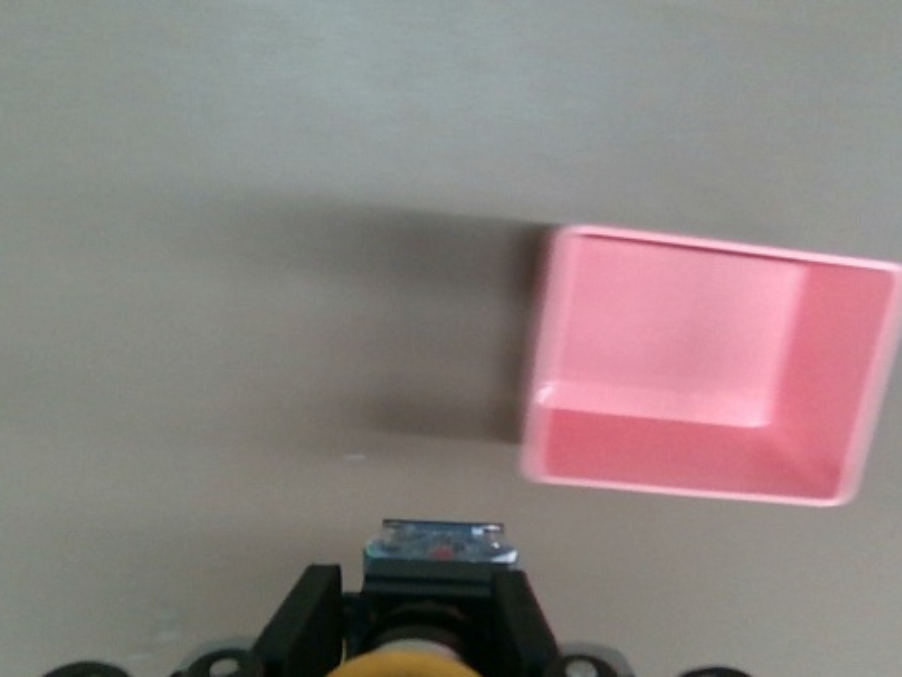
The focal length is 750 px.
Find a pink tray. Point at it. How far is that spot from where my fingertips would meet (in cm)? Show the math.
Where the fingertips would meet: pixel (421, 612), depth ~ 16.4 cm
Pink tray: pixel (706, 368), depth ~ 37.6 cm
Ahead = object depth - fingertip depth = 37.6 - 16.4 = 21.2 cm
Right of the fingertips ~ 13.0 cm
Down from the fingertips ~ -4.6 cm
Distance = sqrt(ahead**2 + right**2 + down**2) = sqrt(21.2**2 + 13.0**2 + (-4.6)**2) = 25.3 cm
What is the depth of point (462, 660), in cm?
12.9
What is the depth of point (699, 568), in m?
0.410
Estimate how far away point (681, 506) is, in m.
0.399
